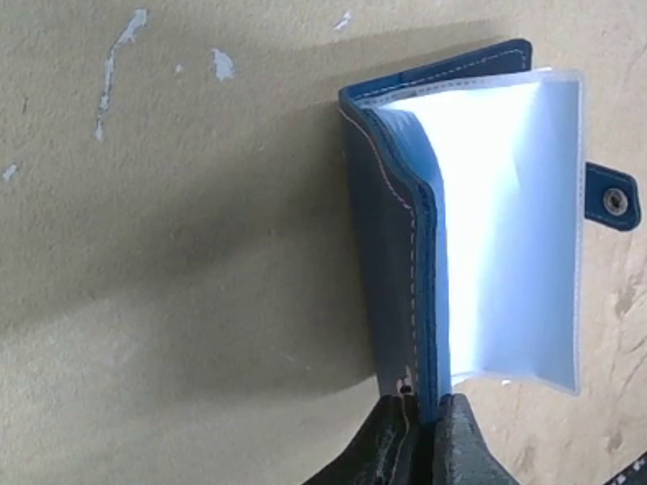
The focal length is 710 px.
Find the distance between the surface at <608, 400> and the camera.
0.320 meters
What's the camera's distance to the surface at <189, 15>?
0.176 meters
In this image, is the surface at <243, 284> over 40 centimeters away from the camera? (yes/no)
No
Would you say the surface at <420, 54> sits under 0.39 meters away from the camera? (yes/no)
Yes
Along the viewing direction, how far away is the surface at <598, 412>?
0.320 meters
